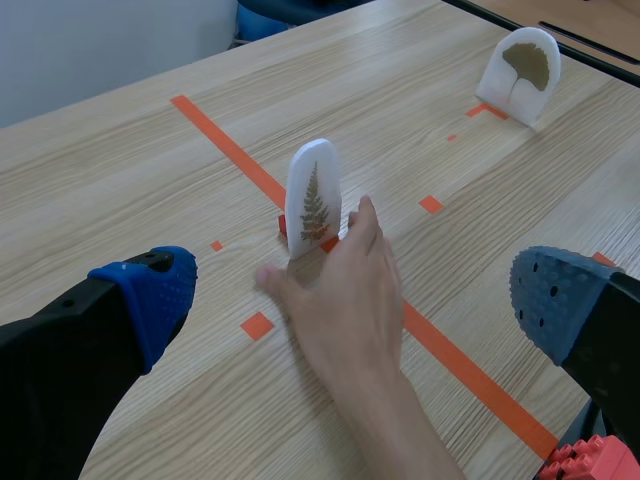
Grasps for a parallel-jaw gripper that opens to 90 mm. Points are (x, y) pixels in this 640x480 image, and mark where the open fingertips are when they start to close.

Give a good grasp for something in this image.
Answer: [[270, 197], [353, 159]]

